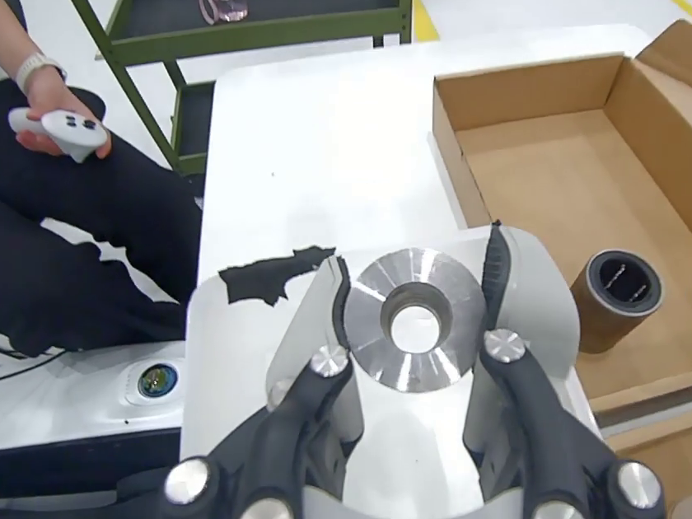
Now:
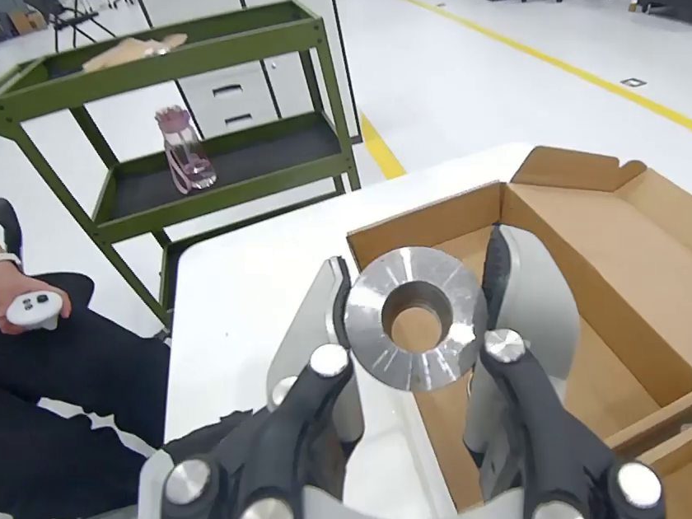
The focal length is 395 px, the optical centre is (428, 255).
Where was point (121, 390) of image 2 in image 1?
[138, 225]
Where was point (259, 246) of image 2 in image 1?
[312, 83]
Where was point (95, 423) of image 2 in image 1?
[104, 255]
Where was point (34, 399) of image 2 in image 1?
[37, 218]
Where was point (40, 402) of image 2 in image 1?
[44, 222]
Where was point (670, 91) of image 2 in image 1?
out of view
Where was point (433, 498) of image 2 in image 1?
hidden
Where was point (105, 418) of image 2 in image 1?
[117, 250]
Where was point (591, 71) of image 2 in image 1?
out of view
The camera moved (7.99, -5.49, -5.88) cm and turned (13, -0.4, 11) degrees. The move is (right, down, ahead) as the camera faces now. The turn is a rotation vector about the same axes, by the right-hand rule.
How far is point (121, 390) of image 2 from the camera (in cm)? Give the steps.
Same point in image 1: (138, 225)
Lens distortion: too large to triangulate
Estimated depth ≈ 60.3 cm
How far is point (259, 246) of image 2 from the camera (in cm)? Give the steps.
Same point in image 1: (312, 83)
Lens distortion: small
Without the rotation = (312, 83) rotated by (-13, 0.4, -11) degrees = (302, 204)
Parallax in x = 302 - 259 = 43 px
Pixels from centre = 302 - 428 = -126 px
Depth = (focal length * move right - pixels from centre * move ahead) / parallax = (395 * 7.99 - (-126) * (-5.88)) / 43 = (3156.05 - 740.88) / 43 = 2415.17 / 43 = 56.2 cm
